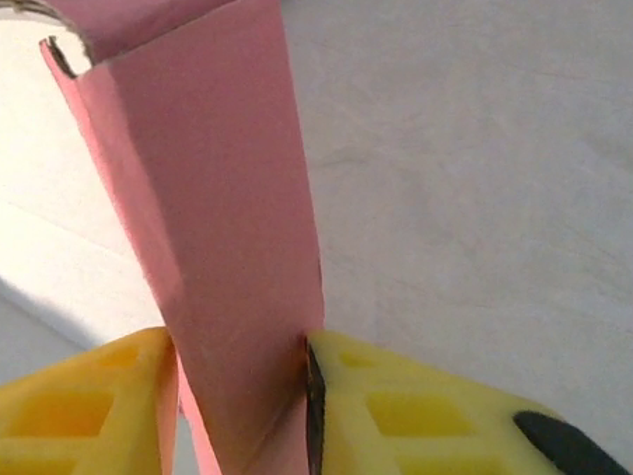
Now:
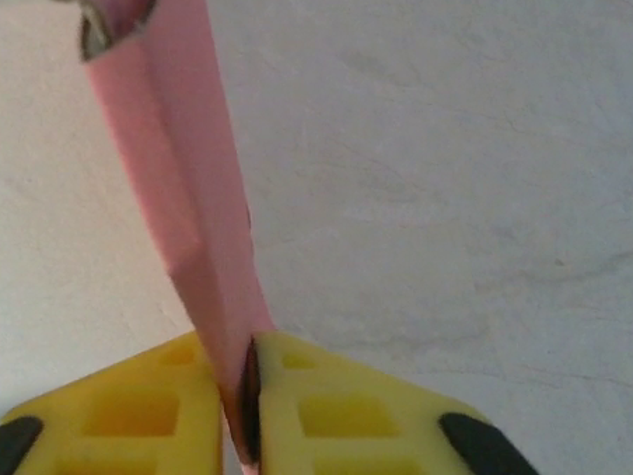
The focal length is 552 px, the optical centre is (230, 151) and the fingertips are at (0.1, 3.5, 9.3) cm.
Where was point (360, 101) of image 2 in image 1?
[599, 187]
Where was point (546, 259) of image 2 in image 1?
out of view
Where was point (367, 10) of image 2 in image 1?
[626, 98]
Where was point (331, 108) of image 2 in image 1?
[563, 188]
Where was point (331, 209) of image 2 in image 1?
[542, 288]
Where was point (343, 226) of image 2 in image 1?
[554, 310]
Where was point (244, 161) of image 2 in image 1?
[457, 219]
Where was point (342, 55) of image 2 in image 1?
[587, 137]
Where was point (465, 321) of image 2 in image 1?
out of view
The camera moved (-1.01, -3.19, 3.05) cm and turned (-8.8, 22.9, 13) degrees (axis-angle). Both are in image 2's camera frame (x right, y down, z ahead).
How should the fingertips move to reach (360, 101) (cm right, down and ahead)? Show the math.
In image 1: (599, 187)
Lens distortion: small
Without the rotation = (599, 187) rotated by (8.8, -22.9, -13) degrees = (329, 54)
Parallax in y = 54 − 101 = -47 px
Pixels from centre = 54 − 151 = -97 px
Depth = (focal length × move down − pixels from centre × move ahead) / parallax = (552 × (-3.19) − (-97) × 3.05) / (-47) = (-1760.88 − (-295.85)) / (-47) = -1465.03 / (-47) = 31.2 cm
Right of the camera = (x − centre x) × depth / focal length = (360 − 230) × 31.2 / 552 = 7.3 cm
Down from the camera = (y − centre y) × depth / focal length = (101 − 151) × 31.2 / 552 = -2.8 cm
Offset = (right, down, depth) − fingertips = (7.3, -2.8, 31.2) − (0.1, 3.5, 9.3) = (7.2, -6.3, 21.9) cm
Between the fingers? no
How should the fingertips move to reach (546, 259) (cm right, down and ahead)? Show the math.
In image 1: out of view, so can't triangulate
Depth by eye ≈ 29.9 cm
Right of the camera ≈ 17.3 cm
Down from the camera ≈ 5.9 cm
Offset = (right, down, depth) − fingertips = (17.3, 5.9, 29.9) − (0.1, 3.5, 9.3) = (17.2, 2.4, 20.6) cm
Between the fingers? no
